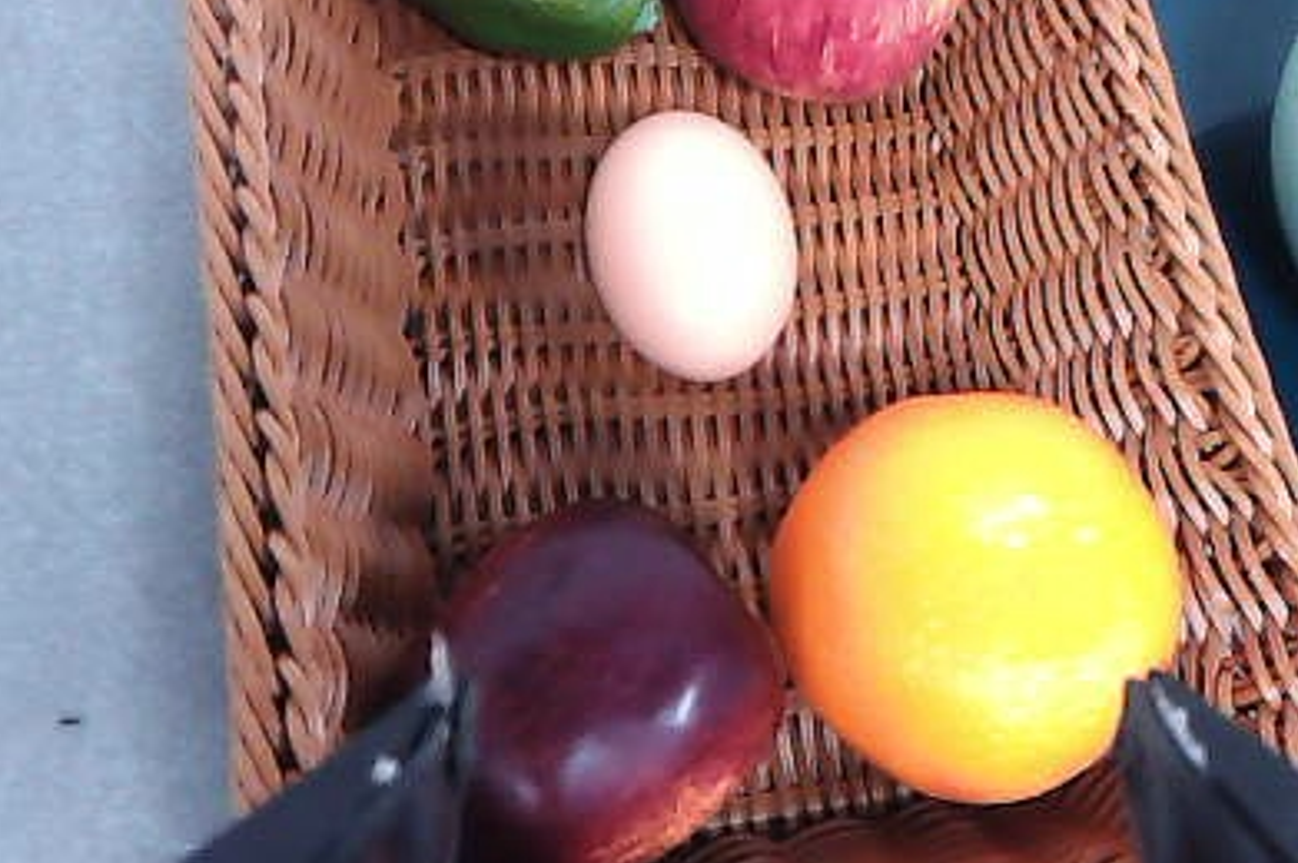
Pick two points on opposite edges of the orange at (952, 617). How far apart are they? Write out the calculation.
Physical size ≈ 7.4 cm
Edge pixels: (860, 752), (1086, 425)
Size in the image = √((1086 - 860)² + (752 - 425)²) = 397 px
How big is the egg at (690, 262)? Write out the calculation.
Physical size ≈ 5.6 cm
Edge pixels: (690, 114), (690, 380)
Size in the image = 380 - 114 = 266 px
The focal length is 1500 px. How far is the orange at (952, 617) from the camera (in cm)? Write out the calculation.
Distance from the camera = focal length · physical size / size in the image = 1500 · 7.4 / 397 = 28.0 cm
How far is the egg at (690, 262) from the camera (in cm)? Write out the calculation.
Distance from the camera = focal length · physical size / size in the image = 1500 · 5.6 / 266 = 31.6 cm
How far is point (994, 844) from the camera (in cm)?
29.0
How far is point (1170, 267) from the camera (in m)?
0.318
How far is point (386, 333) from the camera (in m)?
0.308
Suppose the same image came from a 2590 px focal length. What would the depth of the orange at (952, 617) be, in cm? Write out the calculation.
Distance from the camera = focal length · physical size / size in the image = 2590 · 7.4 / 397 = 48.3 cm
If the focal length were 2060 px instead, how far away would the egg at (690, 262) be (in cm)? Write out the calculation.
Distance from the camera = focal length · physical size / size in the image = 2060 · 5.6 / 266 = 43.4 cm
